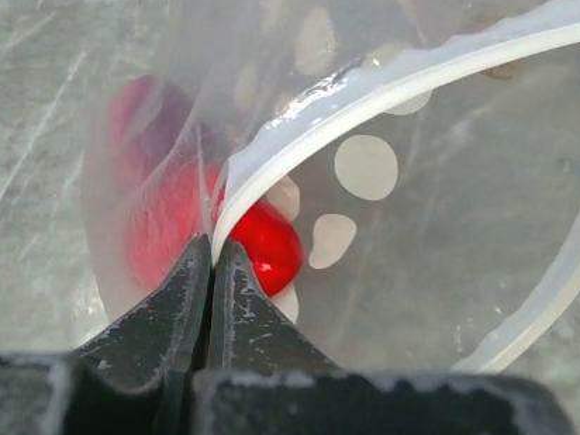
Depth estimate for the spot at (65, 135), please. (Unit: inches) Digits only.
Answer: 15.7
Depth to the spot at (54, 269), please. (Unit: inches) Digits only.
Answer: 15.0
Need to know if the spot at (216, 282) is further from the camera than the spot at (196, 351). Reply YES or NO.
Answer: YES.
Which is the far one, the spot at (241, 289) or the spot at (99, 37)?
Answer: spot at (99, 37)
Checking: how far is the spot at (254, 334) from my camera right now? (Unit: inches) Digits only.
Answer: 3.5
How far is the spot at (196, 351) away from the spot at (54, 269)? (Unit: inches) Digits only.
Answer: 12.8
